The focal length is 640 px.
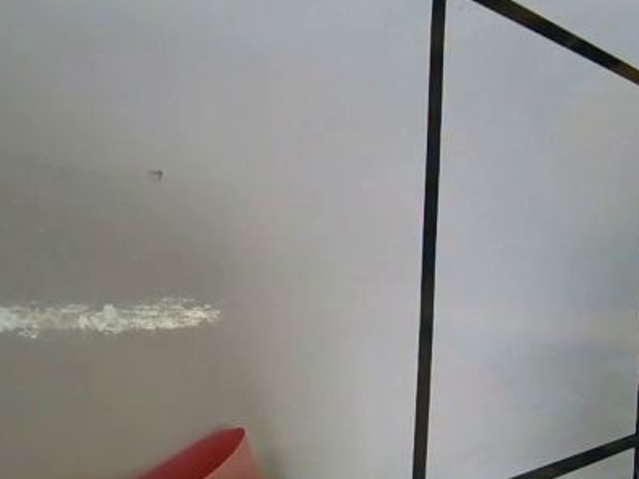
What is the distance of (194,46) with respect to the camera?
0.09m

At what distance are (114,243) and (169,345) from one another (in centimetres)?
1.5

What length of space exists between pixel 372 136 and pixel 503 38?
0.149ft

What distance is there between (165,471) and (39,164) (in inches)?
1.63

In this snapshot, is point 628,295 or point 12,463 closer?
point 12,463

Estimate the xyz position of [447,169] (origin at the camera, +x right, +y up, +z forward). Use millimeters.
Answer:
(24, 13, 121)

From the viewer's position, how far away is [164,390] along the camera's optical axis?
8.1cm

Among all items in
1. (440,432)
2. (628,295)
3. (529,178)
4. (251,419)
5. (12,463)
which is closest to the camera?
(12,463)

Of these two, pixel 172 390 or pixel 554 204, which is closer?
pixel 172 390

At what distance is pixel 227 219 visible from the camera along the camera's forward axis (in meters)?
0.09

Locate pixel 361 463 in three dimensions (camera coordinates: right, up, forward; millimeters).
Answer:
(7, -38, 105)

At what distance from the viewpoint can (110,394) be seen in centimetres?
7.6

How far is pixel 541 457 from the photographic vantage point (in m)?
0.14

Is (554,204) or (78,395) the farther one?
(554,204)

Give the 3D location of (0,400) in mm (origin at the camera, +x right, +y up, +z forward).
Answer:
(-35, -18, 67)

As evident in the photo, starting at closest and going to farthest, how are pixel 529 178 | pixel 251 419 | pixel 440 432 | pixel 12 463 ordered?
pixel 12 463 < pixel 251 419 < pixel 440 432 < pixel 529 178

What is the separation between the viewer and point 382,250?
10.9 centimetres

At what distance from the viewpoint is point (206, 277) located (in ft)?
0.28

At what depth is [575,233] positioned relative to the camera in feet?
0.51

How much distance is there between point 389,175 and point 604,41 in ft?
0.29

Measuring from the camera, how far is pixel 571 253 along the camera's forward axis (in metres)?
0.15

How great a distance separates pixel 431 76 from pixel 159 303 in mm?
66

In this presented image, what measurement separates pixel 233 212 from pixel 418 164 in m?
0.04
